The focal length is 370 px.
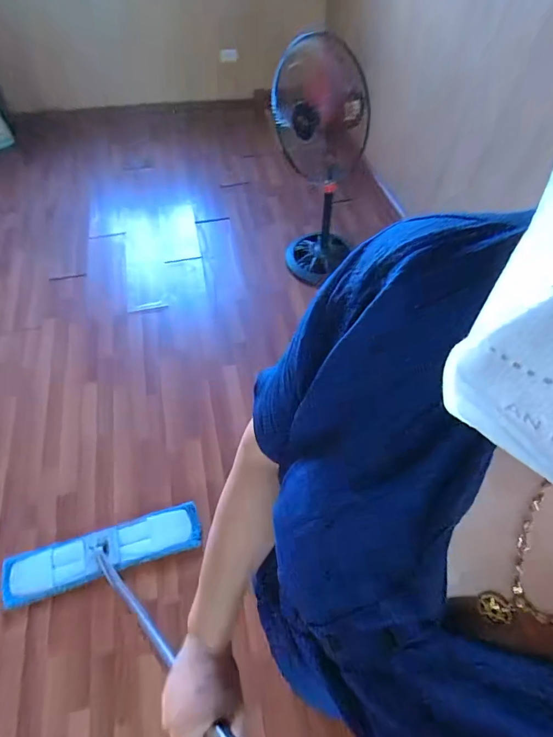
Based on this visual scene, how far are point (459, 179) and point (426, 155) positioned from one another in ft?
0.84

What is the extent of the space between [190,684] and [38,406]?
1530 mm

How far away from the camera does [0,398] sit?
150.6cm

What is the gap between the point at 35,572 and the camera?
117.1cm

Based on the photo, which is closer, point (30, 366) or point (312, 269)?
point (30, 366)

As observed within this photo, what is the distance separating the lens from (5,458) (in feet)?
4.86

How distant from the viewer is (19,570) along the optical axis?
1170 mm

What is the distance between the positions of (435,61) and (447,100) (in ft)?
0.53

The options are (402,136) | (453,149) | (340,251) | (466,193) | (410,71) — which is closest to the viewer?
(410,71)

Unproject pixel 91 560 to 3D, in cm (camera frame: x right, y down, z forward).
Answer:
(-57.9, 60.3, 116.2)

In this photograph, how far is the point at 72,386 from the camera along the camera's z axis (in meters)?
1.62

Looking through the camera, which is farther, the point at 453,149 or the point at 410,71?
the point at 453,149

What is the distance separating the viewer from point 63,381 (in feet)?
5.30

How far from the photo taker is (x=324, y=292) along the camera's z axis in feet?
0.80

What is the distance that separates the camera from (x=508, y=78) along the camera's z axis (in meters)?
1.31

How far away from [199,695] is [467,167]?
1.86 m

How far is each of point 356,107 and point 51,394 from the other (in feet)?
5.26

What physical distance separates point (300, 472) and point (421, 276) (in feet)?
0.52

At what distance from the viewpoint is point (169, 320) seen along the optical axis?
1.79m

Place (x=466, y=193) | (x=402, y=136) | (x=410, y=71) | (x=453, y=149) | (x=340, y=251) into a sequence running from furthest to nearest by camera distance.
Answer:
(x=340, y=251)
(x=466, y=193)
(x=453, y=149)
(x=402, y=136)
(x=410, y=71)

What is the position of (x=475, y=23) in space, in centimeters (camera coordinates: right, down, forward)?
(61.0, -105.8, 113.7)

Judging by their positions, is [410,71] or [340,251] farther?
[340,251]

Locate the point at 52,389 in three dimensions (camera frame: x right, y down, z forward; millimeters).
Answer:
(-970, 89, 1604)
